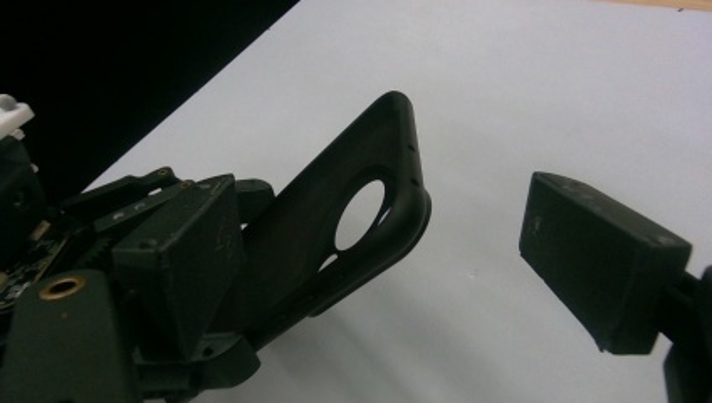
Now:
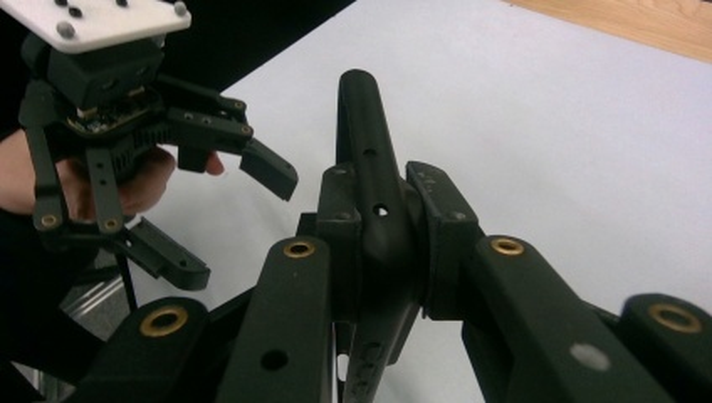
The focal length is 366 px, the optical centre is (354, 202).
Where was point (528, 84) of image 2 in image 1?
[485, 61]
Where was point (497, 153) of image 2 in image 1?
[468, 137]
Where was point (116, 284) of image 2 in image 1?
hidden
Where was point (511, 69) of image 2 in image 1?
[464, 49]
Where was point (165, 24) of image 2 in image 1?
moved
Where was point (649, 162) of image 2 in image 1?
[633, 118]
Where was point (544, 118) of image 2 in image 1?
[511, 92]
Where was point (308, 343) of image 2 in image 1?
on the gripper
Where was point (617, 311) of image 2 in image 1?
hidden
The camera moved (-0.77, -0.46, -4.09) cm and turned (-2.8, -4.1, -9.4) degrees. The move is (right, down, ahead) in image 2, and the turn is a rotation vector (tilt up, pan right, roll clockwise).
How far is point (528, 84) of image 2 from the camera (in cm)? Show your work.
In image 1: (485, 61)
Lens distortion: small
Without the rotation = (485, 61) rotated by (2.8, 4.1, 9.4) degrees = (542, 62)
Disparity in y = 62 - 84 = -22 px
Pixels from centre = 62 - 202 = -140 px
Depth = (focal length × move down - pixels from centre × move ahead) / disparity = (366 × (-0.46) - (-140) × (-4.09)) / (-22) = (-168.36 - 572.6) / (-22) = -740.96 / (-22) = 33.7 cm
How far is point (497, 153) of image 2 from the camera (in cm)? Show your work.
In image 1: (468, 137)
Lens distortion: small
Without the rotation = (468, 137) rotated by (2.8, 4.1, 9.4) degrees = (510, 139)
Disparity in y = 139 - 153 = -14 px
Pixels from centre = 139 - 202 = -63 px
Depth = (focal length × move down - pixels from centre × move ahead) / disparity = (366 × (-0.46) - (-63) × (-4.09)) / (-14) = (-168.36 - 257.67) / (-14) = -426.03 / (-14) = 30.4 cm
